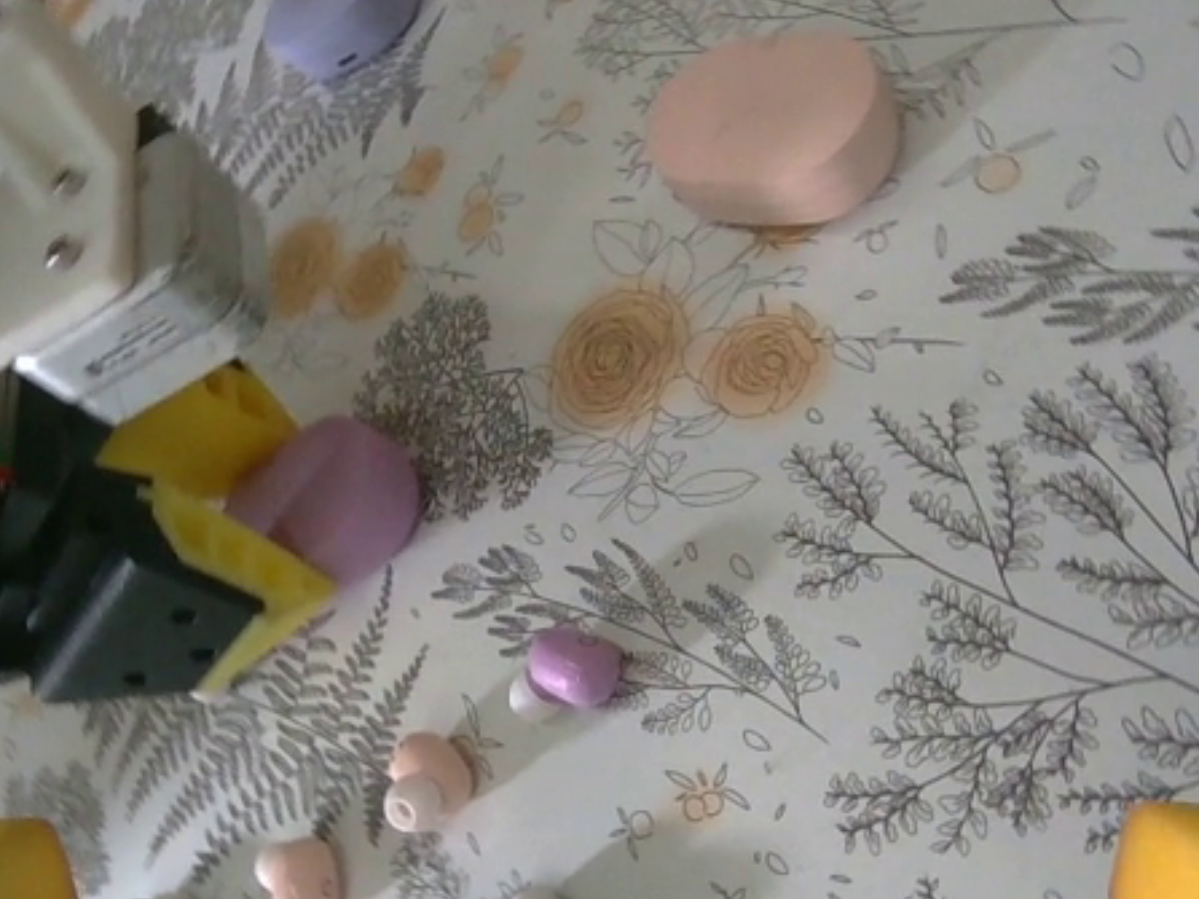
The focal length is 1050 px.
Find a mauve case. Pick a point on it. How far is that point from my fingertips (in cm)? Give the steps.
Where the fingertips would meet: pixel (595, 865), depth ≈ 9.3 cm
Mauve case: pixel (347, 497), depth ≈ 26.9 cm
Forward = object depth - fingertip depth = 26.9 - 9.3 = 17.6 cm
Right of the fingertips ≈ -6.1 cm
Down from the fingertips ≈ -2.7 cm
Distance = √(forward² + right² + down²) = √(17.6² + (-6.1)² + (-2.7)²) = 18.8 cm
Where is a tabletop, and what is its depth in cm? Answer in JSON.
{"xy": [1004, 497], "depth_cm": 20.1}
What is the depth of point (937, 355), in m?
0.22
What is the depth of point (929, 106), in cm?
24.3
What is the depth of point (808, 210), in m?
0.24
